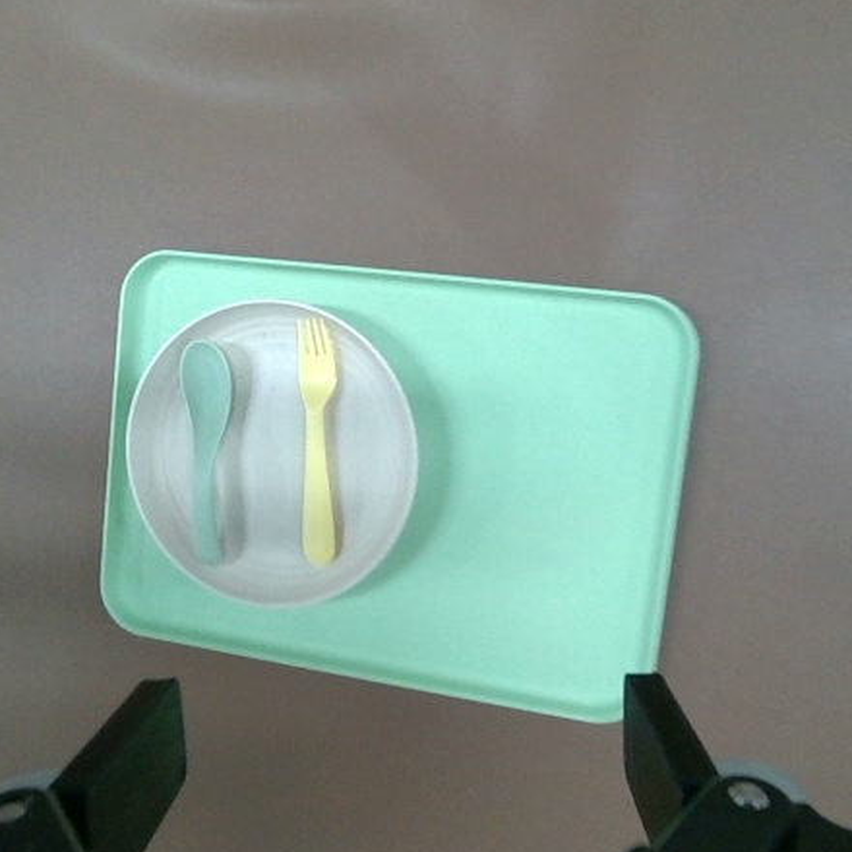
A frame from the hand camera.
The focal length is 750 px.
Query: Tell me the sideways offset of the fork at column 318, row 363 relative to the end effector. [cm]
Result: Estimate: 7.3 centimetres left.
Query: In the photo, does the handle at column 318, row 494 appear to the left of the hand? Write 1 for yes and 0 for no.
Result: 1
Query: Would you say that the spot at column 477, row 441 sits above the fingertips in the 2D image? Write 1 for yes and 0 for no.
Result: 1.
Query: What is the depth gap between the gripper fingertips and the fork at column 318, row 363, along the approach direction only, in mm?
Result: Around 329 millimetres to go.
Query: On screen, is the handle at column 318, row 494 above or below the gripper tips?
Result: In the image, the handle at column 318, row 494 is above the gripper tips.
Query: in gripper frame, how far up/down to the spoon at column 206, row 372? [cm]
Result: The up/down move of the end effector in its own frame that lines it up with the spoon at column 206, row 372 is 5.0 centimetres up.
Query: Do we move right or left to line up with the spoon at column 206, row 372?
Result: Hmm, left.
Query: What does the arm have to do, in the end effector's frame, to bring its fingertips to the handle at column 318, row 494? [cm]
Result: Shift 7.5 centimetres left, 3.0 centimetres down and 32.6 centimetres forward.
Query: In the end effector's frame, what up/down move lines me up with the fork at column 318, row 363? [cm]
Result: The gripper's vertical error to the fork at column 318, row 363, expressed in its own frame, is 5.6 centimetres up.
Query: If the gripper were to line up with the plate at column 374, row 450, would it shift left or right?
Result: Left for the plate at column 374, row 450.
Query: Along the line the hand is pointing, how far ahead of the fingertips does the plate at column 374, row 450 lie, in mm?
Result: 325 millimetres.
